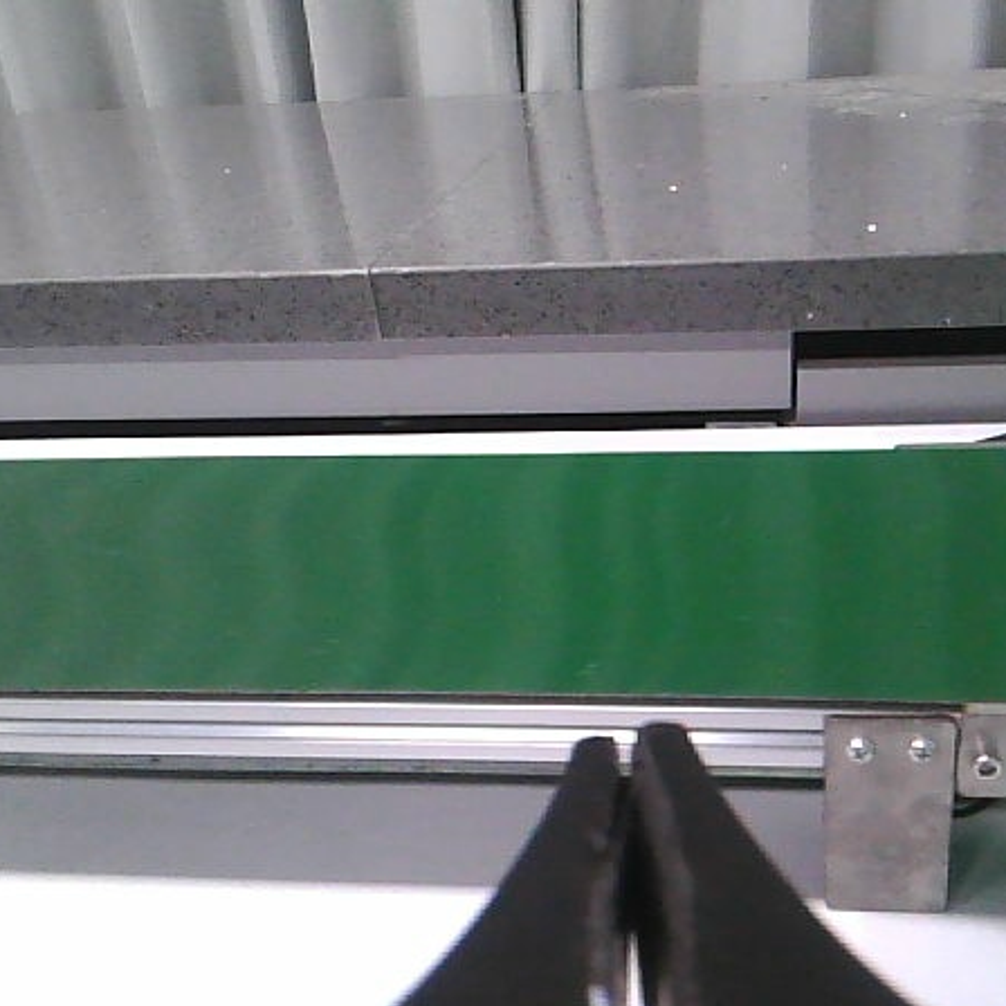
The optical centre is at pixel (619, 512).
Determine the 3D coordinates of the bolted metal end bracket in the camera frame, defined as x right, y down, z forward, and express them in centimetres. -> (7.1, 6.7, 29.2)
